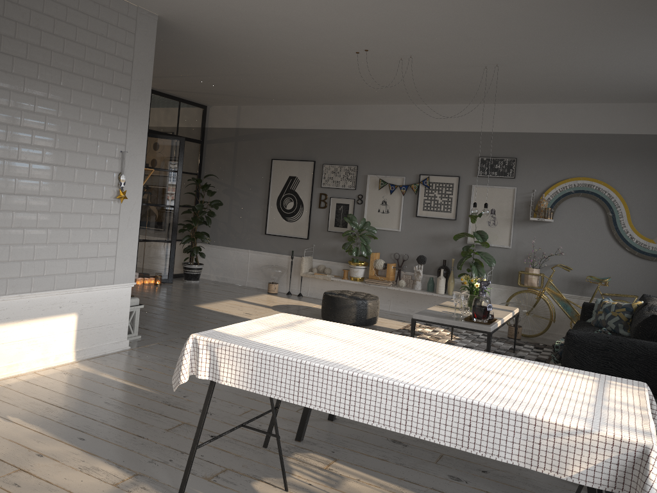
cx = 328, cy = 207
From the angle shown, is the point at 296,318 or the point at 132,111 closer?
the point at 296,318

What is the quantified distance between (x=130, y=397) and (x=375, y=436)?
169cm

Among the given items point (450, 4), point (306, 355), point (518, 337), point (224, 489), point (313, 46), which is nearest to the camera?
point (306, 355)

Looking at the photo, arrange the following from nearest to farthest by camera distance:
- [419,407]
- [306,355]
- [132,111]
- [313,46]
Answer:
1. [419,407]
2. [306,355]
3. [132,111]
4. [313,46]

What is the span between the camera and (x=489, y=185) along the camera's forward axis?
25.1 ft

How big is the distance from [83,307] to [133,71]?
80.0 inches

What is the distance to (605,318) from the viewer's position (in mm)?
5862

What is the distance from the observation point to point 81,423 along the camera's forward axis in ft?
11.1

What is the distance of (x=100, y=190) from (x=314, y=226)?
4522mm

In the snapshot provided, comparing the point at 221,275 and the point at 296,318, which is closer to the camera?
the point at 296,318

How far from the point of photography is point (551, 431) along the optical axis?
74.1 inches

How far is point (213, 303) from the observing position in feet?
25.0

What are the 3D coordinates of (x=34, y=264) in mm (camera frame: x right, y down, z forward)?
(-2179, 423, 4204)

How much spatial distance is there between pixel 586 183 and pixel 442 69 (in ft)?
8.18

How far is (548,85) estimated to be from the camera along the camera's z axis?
20.9 feet

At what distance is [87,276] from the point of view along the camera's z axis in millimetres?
4631

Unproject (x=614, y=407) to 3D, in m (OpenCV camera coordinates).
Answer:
(1.05, 0.73, 2.07)

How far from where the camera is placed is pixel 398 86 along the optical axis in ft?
23.3

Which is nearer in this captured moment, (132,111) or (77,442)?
(77,442)

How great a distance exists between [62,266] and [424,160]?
5.14 meters

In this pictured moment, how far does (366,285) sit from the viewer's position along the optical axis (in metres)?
8.42

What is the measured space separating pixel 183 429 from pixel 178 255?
6.43m

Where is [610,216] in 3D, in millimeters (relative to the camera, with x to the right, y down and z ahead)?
(3434, 101, 6912)
